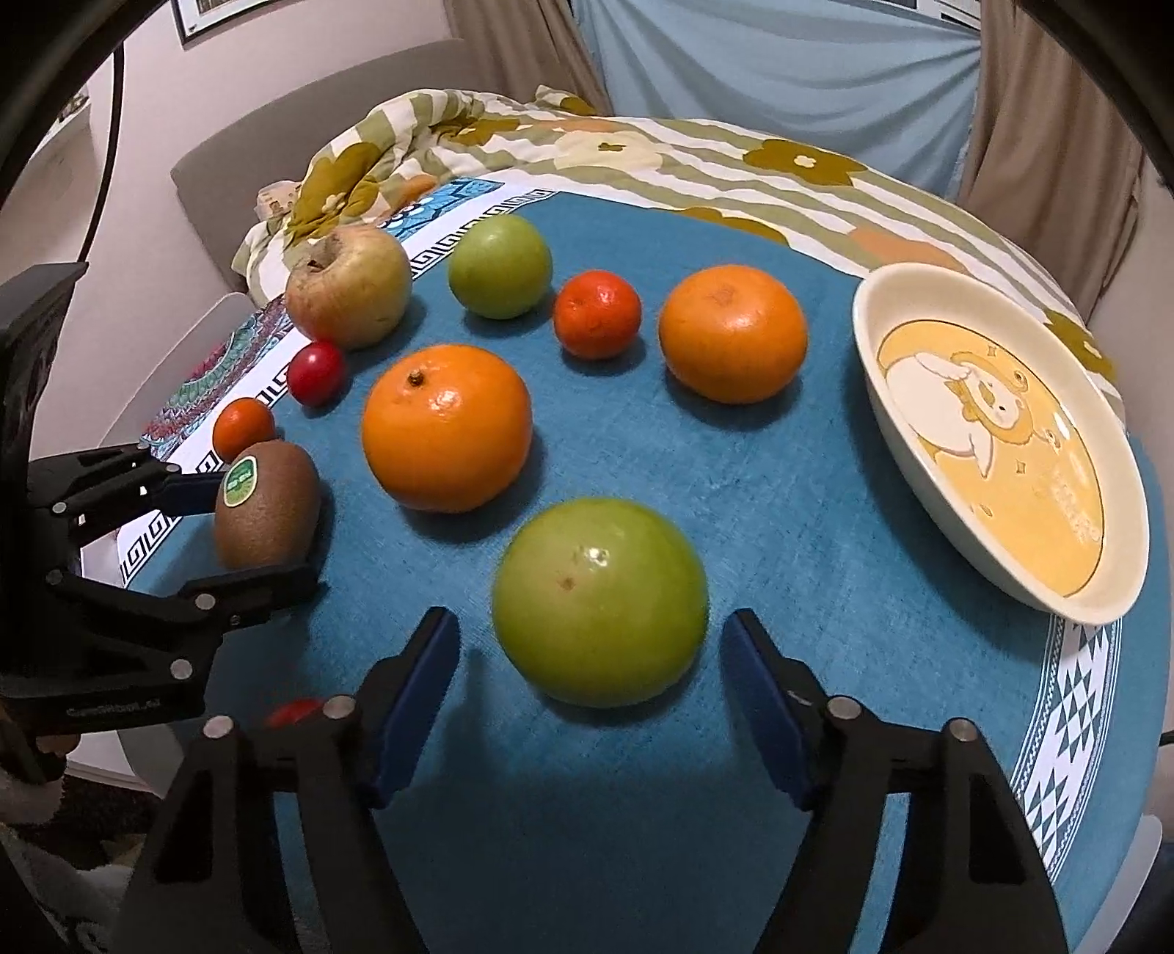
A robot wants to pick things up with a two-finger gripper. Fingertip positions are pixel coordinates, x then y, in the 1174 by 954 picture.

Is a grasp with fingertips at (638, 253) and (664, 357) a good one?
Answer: No

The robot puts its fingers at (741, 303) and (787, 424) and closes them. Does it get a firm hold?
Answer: Yes

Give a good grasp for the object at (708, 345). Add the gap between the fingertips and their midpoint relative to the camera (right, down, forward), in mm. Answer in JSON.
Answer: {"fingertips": [[632, 338], [824, 378]], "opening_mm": 79, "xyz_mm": [55, -58, 165]}

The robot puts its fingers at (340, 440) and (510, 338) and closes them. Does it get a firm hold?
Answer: No

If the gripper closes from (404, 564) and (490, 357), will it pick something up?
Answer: Yes

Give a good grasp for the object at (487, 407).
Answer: [[359, 503], [555, 388]]

